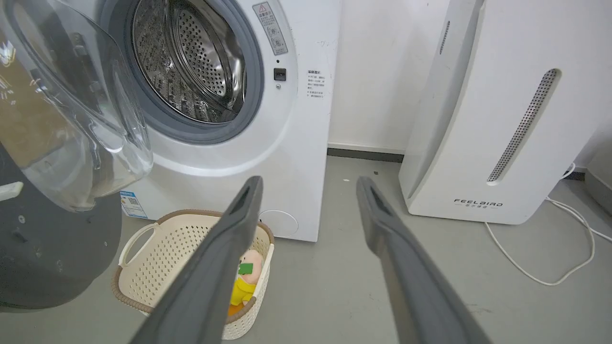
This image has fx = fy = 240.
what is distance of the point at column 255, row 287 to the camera 16.9 in
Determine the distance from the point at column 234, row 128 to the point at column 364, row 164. 27.1 in
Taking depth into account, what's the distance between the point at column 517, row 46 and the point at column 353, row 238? 23.8 in
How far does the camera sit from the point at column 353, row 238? 28.5 in
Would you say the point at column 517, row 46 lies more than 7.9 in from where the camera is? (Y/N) Y
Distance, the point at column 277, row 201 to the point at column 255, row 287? 8.4 in
